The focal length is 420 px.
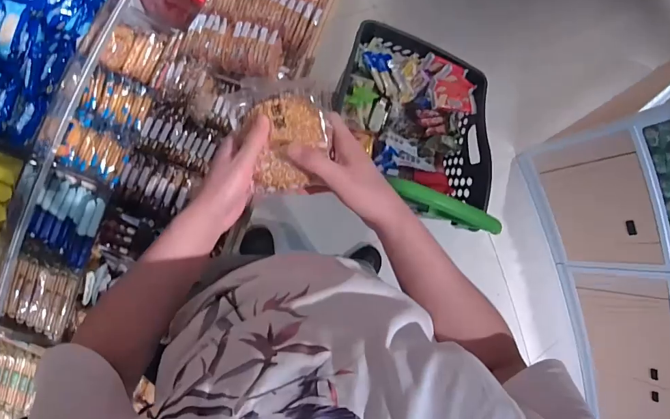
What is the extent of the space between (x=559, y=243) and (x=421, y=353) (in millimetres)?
1669

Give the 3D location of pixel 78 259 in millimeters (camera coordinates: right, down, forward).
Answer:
(-438, 86, 620)

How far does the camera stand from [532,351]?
66.98 inches

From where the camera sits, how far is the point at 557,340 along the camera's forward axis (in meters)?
1.697

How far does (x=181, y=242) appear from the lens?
40.3 centimetres

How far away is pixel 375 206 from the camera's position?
0.405 m

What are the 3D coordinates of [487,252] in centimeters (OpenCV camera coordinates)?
(64.6, 17.6, 167.9)

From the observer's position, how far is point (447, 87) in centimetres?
104.5

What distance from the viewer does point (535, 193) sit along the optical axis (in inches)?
63.09

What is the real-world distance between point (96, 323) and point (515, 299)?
1.685 meters

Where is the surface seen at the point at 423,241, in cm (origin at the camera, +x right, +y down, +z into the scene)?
(8.8, 3.1, 40.6)

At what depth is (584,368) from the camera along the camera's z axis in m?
1.745

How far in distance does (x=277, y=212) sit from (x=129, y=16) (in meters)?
0.897

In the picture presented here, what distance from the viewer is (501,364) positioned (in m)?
0.385

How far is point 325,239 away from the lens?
1.463m
